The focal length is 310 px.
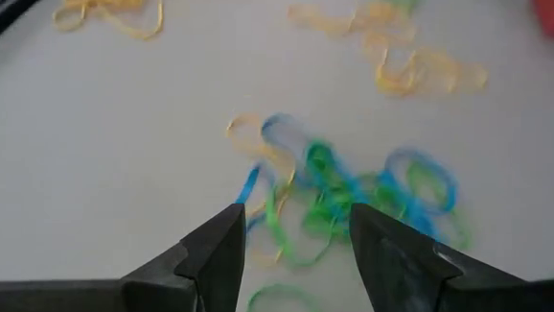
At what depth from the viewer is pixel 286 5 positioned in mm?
385

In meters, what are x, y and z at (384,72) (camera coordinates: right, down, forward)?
(0.117, -0.091, 0.343)

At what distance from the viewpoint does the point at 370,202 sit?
25.0 centimetres

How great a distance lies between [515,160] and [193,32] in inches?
13.87

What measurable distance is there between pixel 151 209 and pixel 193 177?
4.0cm

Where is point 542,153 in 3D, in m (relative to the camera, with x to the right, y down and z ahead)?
(0.263, -0.003, 0.312)

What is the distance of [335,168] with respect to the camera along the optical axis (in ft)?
0.869

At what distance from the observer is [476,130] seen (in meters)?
0.316

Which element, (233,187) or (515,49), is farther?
(515,49)

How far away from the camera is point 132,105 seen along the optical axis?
0.279m

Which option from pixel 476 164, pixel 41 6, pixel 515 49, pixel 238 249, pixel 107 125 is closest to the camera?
pixel 238 249

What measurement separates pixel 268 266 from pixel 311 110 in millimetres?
152

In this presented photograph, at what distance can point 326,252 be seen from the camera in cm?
23.2

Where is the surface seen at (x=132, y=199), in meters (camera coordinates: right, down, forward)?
(-0.111, 0.033, 0.234)

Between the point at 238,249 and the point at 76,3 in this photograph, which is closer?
the point at 238,249

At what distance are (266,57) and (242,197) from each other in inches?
6.43

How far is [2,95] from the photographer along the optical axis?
266 mm

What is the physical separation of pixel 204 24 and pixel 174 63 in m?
0.069

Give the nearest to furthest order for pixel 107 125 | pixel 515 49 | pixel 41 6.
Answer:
pixel 107 125
pixel 41 6
pixel 515 49

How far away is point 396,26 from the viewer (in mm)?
389

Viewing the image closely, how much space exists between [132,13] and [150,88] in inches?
4.51

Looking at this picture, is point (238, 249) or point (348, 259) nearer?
point (238, 249)

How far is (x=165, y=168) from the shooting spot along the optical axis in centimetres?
25.1
